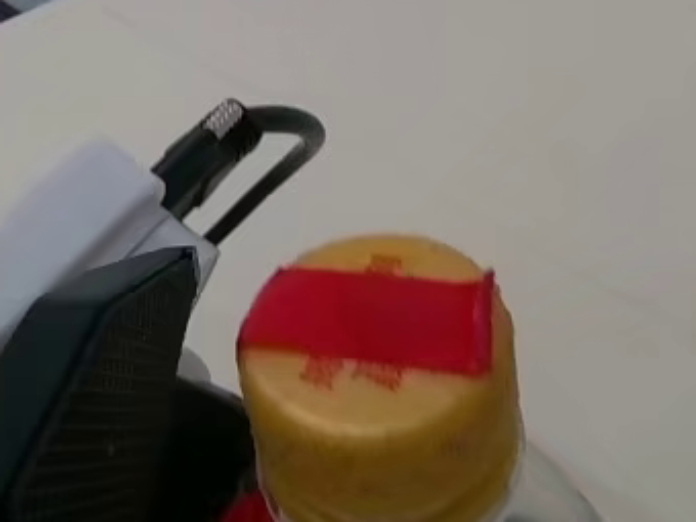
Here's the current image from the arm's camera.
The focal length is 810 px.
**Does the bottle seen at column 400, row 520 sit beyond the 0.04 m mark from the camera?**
yes

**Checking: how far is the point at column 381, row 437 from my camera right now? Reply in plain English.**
The point at column 381, row 437 lies at roughly 0.081 m from the camera.

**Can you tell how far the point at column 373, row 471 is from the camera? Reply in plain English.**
The point at column 373, row 471 has a depth from the camera of 0.082 m.

